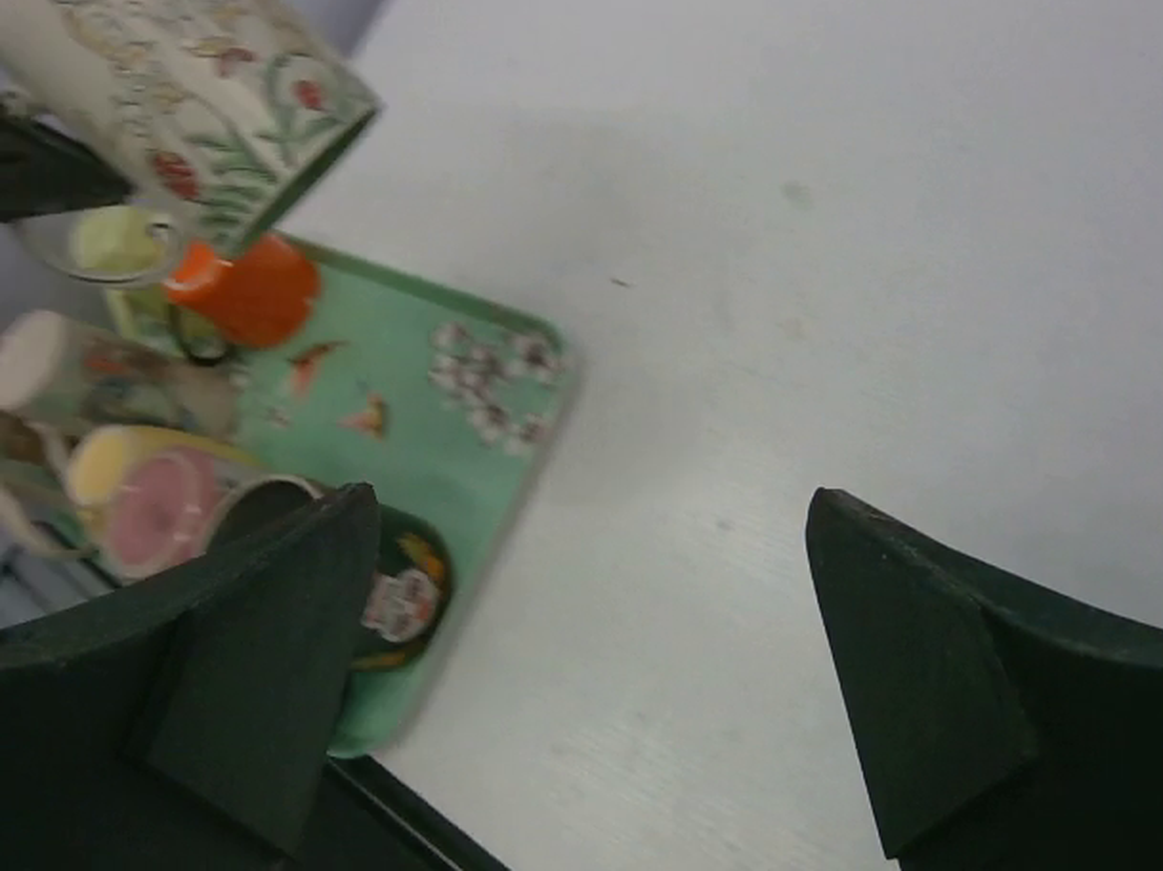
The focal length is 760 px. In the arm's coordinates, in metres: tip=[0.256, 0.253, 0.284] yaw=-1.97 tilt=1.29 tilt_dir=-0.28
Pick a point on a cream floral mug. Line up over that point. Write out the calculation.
Cream floral mug: pixel (167, 58)
Where the gripper would land: (814, 642)
Offset right in the picture ≈ -0.174 m
Offset up in the picture ≈ 0.192 m
Picture right, in the arm's axes = (cos(yaw), sin(yaw)) = (cos(-1.97), sin(-1.97)) = (-0.389, -0.921)
Picture up, in the arm's axes = (-sin(yaw), cos(yaw)) = (0.921, -0.389)
Move = offset right × picture right + offset up × picture up = -0.174 × (-0.389, -0.921) + 0.192 × (0.921, -0.389) = (0.245, 0.086) m
New position = tip + move = (0.256, 0.253) + (0.245, 0.086) = (0.501, 0.339) m
Distance to move = √(0.245² + 0.086²) = 0.260 m
Lined up already (within 0.02 m)? 0.260 ≥ 0.02, so no
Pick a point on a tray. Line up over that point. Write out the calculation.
Tray: pixel (417, 388)
Where the gripper would land: (814, 642)
Offset right in the picture ≈ -0.261 m
Offset up in the picture ≈ 0.186 m
Picture right, in the arm's axes = (cos(yaw), sin(yaw)) = (cos(-1.97), sin(-1.97)) = (-0.389, -0.921)
Picture up, in the arm's axes = (-sin(yaw), cos(yaw)) = (0.921, -0.389)
Move = offset right × picture right + offset up × picture up = -0.261 × (-0.389, -0.921) + 0.186 × (0.921, -0.389) = (0.273, 0.168) m
New position = tip + move = (0.256, 0.253) + (0.273, 0.168) = (0.529, 0.421) m
Distance to move = √(0.273² + 0.168²) = 0.321 m
Lined up already (within 0.02 m)? 0.321 ≥ 0.02, so no
